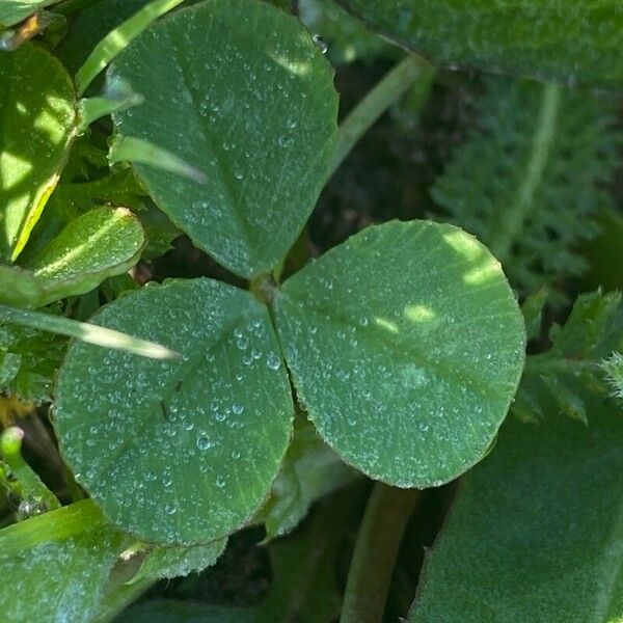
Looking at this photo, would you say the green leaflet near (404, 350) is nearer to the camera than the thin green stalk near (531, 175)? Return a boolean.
True
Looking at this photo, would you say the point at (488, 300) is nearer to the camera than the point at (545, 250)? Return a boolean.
True
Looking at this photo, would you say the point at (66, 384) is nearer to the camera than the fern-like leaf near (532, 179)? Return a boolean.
True
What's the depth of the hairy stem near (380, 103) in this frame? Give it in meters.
0.122
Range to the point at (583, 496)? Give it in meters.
0.109
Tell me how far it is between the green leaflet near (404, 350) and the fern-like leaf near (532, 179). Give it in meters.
0.036
